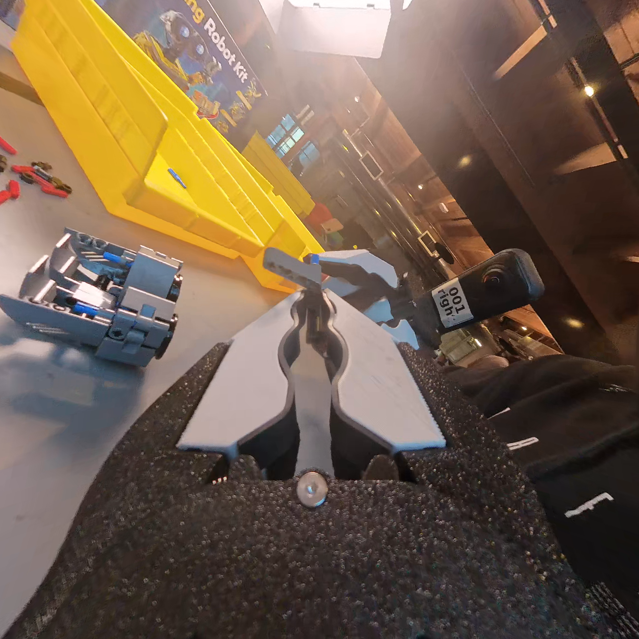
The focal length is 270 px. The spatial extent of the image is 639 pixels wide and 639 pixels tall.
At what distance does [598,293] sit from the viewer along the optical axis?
11.370 feet

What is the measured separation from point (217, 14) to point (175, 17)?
83mm

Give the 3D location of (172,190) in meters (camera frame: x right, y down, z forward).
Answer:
(-0.223, -0.196, 0.407)

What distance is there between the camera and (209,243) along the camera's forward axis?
13.87 inches

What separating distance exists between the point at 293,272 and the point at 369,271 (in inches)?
3.33

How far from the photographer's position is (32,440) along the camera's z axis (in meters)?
0.11

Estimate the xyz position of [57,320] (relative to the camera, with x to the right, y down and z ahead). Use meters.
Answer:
(-0.121, 0.001, 0.124)

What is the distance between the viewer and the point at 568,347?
415.3 centimetres

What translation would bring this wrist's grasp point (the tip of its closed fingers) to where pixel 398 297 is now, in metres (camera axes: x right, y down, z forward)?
(0.069, -0.005, 0.081)

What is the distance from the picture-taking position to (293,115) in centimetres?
418.3

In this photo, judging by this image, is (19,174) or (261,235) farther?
(261,235)

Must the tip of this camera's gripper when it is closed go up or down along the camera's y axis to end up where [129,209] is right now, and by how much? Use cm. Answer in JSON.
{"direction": "up", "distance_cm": 8.7}

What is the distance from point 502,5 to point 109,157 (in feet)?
12.84

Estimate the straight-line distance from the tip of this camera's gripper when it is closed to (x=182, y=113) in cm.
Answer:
50.7

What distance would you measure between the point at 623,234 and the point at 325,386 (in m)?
4.45

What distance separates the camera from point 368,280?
0.20 meters

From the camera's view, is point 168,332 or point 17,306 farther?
point 168,332

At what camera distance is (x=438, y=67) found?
309.7 cm

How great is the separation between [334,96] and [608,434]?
5621 mm

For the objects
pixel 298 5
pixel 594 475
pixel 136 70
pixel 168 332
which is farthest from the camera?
pixel 298 5

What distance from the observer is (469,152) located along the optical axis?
343.1 centimetres

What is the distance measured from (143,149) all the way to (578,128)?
4.04 meters

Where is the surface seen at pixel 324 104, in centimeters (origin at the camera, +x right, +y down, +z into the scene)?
(8.6, -359.4, 448.5)

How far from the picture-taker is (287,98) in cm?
63.1

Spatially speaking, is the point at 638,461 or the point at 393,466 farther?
the point at 638,461

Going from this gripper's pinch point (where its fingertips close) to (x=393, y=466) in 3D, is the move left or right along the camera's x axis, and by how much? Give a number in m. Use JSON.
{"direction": "right", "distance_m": 0.016}

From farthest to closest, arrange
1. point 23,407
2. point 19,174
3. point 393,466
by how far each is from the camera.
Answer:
point 19,174 > point 23,407 > point 393,466
